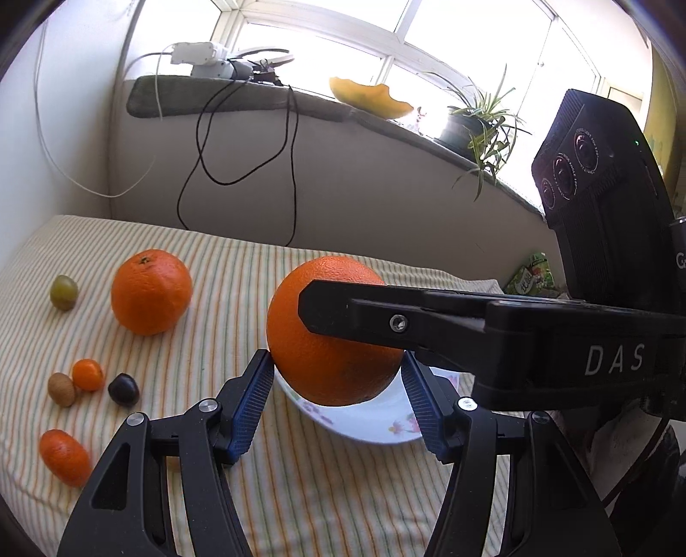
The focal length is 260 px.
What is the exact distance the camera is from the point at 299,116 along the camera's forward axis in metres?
0.381

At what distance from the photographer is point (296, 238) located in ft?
1.817

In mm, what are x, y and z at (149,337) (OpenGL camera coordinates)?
(-156, -45, -174)

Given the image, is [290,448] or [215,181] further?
[215,181]

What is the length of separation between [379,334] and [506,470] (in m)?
0.258

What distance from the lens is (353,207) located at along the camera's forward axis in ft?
1.716

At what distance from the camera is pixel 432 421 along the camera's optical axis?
0.229ft

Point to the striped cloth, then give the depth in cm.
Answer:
[206, 274], 24.9 cm

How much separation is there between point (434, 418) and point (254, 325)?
0.189 m

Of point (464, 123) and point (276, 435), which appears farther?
point (464, 123)

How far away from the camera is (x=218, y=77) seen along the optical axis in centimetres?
32.9

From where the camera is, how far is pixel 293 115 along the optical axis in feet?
1.229

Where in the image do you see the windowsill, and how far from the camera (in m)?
(299,107), 0.370 m

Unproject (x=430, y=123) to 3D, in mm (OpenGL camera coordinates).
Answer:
(433, 758, -1021)

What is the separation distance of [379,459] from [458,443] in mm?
137

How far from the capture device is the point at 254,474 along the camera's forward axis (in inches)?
5.13

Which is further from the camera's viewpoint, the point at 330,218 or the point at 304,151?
the point at 330,218

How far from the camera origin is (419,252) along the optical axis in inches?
24.88

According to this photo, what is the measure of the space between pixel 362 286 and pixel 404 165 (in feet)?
1.593
